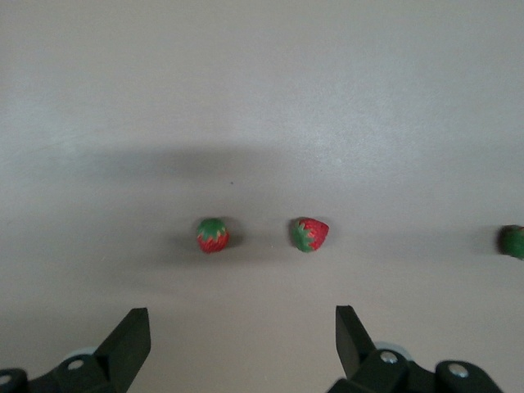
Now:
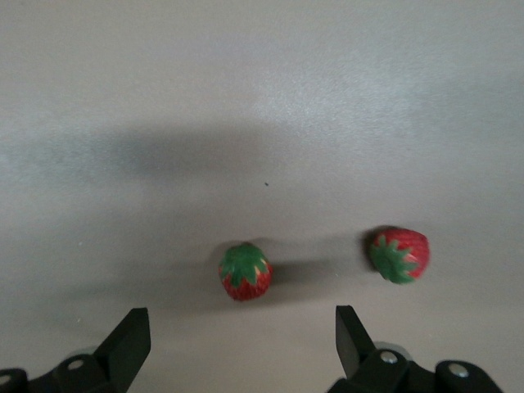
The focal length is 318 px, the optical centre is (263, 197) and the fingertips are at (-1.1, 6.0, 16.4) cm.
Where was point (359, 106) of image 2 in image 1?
[292, 141]
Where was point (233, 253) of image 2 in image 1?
[205, 222]
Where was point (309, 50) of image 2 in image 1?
[265, 105]
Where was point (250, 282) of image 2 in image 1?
[213, 239]
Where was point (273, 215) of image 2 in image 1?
[234, 203]
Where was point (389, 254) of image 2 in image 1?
[299, 232]
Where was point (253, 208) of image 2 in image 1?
[222, 197]
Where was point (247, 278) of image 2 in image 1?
[212, 236]
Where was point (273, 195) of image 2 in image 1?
[235, 190]
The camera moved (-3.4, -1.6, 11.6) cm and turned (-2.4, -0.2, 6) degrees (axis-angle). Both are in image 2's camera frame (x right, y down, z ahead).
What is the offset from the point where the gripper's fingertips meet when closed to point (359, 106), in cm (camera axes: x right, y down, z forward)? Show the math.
Match in image 1: (292, 141)
Lens distortion: small
With the camera's turn undone = (292, 141) rotated by (2.4, 0.2, -6) degrees = (287, 124)
Shift in x = 287 - 359 = -72 px
Pixels from centre = 287 - 263 = 24 px
Depth = (focal length × move right - pixels from centre × move ahead) / shift = (318 × (-3.4) - 24 × 11.6) / (-72) = (-1081.2 - 278.4) / (-72) = -1359.6 / (-72) = 18.9 cm
Right of the camera = (x - centre x) × depth / focal length = (359 - 263) × 18.9 / 318 = 5.7 cm
Down from the camera = (y - centre y) × depth / focal length = (106 - 197) × 18.9 / 318 = -5.4 cm
Offset = (right, down, depth) - fingertips = (5.7, -5.4, 18.9) - (-1.1, 6.0, 16.4) = (6.8, -11.4, 2.5) cm
Would the fingertips close on that exact spot? no
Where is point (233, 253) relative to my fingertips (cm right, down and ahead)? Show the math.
Match in image 1: (205, 222)
Lens distortion: small
With the camera's turn undone = (205, 222) rotated by (2.4, 0.2, -6) degrees = (209, 214)
Shift in y = 214 - 253 = -39 px
Pixels from centre = 214 - 197 = 17 px
Depth = (focal length × move down - pixels from centre × move ahead) / shift = (318 × (-1.6) - 17 × 11.6) / (-39) = (-508.8 - 197.2) / (-39) = -706 / (-39) = 18.1 cm
Right of the camera = (x - centre x) × depth / focal length = (233 - 263) × 18.1 / 318 = -1.7 cm
Down from the camera = (y - centre y) × depth / focal length = (253 - 197) × 18.1 / 318 = 3.2 cm
Offset = (right, down, depth) - fingertips = (-1.7, 3.2, 18.1) - (-1.1, 6.0, 16.4) = (-0.6, -2.8, 1.7) cm
Would the fingertips close on that exact spot? no
